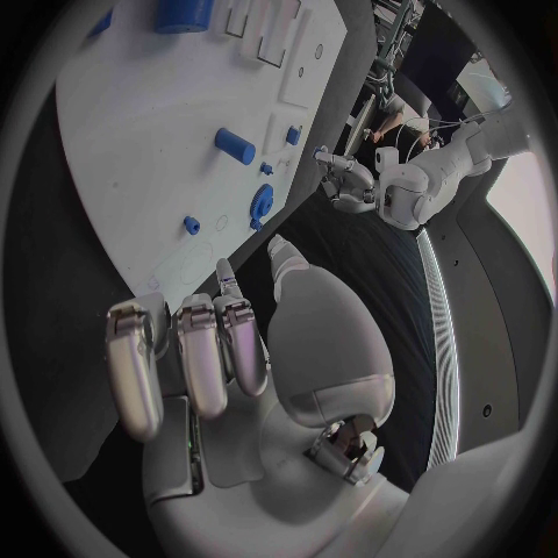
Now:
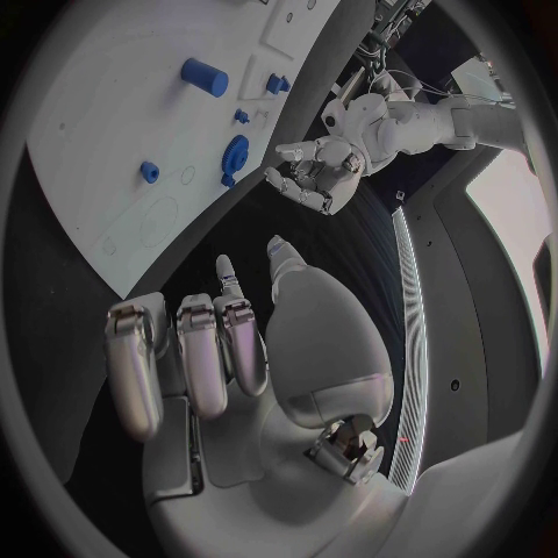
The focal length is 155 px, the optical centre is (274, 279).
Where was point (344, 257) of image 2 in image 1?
[370, 288]
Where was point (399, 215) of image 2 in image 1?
[423, 237]
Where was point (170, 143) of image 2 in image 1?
[207, 200]
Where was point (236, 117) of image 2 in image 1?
[261, 170]
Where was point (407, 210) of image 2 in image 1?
[431, 231]
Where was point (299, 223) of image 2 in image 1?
[323, 258]
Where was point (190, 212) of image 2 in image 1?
[222, 253]
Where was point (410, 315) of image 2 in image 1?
[441, 343]
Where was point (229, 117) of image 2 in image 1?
[255, 171]
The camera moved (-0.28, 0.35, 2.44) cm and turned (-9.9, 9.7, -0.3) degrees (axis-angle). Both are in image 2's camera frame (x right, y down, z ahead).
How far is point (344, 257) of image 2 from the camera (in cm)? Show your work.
Same point in image 1: (370, 288)
Lens distortion: too large to triangulate
Depth by eye ≈ 111.4 cm
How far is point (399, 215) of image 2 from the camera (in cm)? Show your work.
Same point in image 1: (423, 237)
Lens distortion: too large to triangulate
Depth by eye ≈ 233.7 cm
